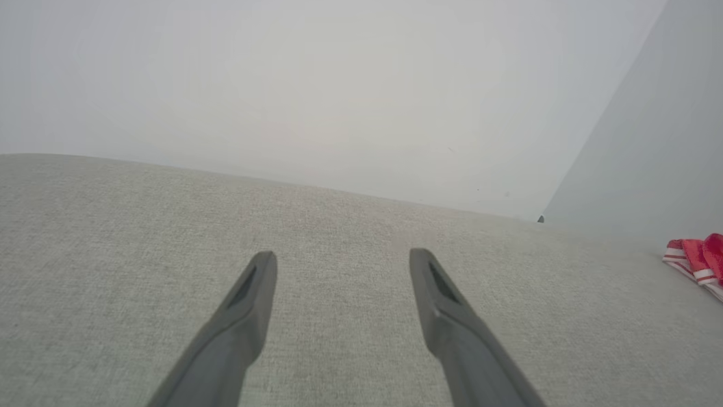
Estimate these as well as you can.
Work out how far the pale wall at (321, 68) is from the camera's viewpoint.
Approximately 48.7 centimetres.
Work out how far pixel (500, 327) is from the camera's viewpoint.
Approximately 21.9 centimetres.
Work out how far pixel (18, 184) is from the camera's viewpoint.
Approximately 25.6 centimetres.
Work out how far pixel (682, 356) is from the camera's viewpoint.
Approximately 23.0 centimetres.
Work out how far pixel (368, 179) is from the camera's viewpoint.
Approximately 58.5 centimetres.
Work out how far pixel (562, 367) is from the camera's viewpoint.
Approximately 20.2 centimetres.
